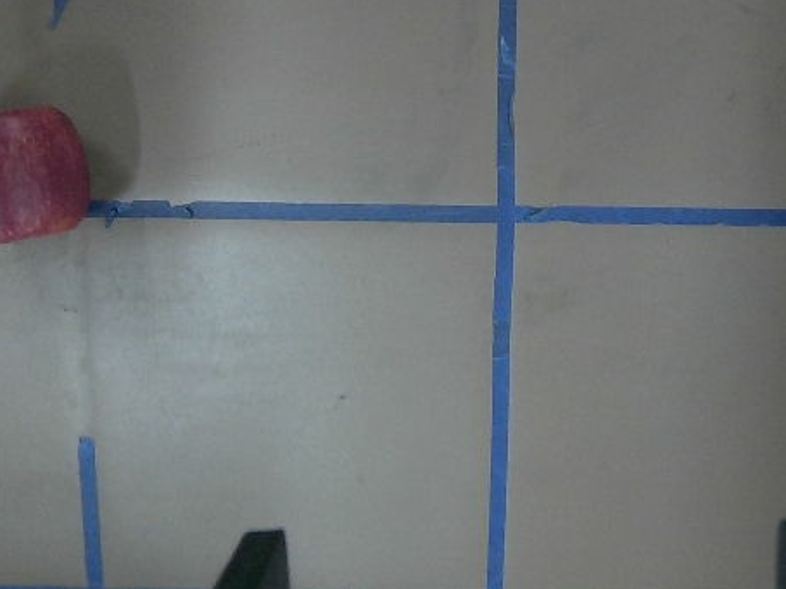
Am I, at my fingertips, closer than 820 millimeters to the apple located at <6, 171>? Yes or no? yes
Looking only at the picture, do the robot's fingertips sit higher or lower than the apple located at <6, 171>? lower
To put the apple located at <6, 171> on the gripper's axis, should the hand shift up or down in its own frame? up
